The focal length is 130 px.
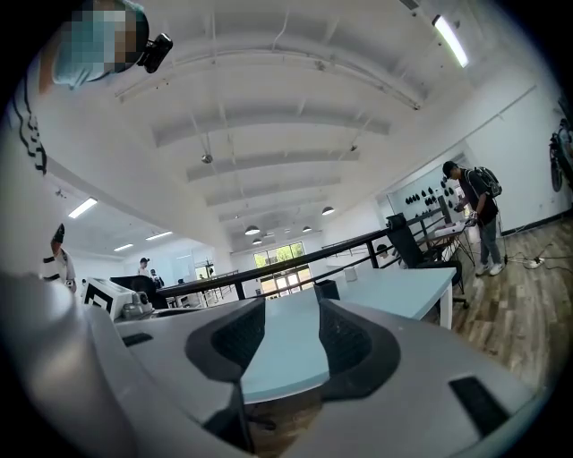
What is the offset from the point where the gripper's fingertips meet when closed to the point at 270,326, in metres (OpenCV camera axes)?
(-0.078, 0.430, 0.495)

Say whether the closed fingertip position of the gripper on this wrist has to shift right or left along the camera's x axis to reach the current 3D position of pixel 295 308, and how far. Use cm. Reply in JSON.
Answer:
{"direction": "right", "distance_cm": 5.9}

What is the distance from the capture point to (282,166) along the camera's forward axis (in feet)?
14.318

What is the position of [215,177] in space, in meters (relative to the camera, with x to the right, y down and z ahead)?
(-2.231, -1.657, 3.736)

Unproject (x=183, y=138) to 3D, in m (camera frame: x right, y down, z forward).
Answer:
(-2.096, -1.869, 1.992)

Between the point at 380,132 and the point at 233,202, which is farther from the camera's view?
the point at 233,202

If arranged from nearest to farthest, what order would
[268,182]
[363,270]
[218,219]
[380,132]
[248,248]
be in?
[363,270] → [380,132] → [268,182] → [218,219] → [248,248]

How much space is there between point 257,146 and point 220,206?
301.0 centimetres

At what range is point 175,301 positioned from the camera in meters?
2.081

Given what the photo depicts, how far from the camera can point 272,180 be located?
16.345 feet

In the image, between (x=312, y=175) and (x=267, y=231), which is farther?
(x=267, y=231)

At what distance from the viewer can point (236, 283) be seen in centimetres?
112.9

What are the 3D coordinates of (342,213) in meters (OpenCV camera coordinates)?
(2.813, -0.908, 6.612)

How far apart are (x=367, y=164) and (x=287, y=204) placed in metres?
3.938

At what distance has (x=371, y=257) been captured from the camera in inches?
54.98

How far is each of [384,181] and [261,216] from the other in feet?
18.088

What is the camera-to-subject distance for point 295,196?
6.348 m

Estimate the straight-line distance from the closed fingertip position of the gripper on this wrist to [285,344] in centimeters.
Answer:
48.4

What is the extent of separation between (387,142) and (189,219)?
6.864 m

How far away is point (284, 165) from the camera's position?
4.228 metres

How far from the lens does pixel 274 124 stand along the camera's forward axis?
99.23 inches

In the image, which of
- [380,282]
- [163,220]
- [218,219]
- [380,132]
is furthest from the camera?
[218,219]

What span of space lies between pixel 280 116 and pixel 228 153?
1.642 meters

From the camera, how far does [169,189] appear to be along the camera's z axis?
9.069 ft

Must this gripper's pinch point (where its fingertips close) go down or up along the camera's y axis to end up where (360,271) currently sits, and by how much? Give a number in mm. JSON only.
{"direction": "down", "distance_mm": 310}

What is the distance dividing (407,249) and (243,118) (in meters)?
3.545

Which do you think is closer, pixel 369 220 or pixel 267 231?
pixel 369 220
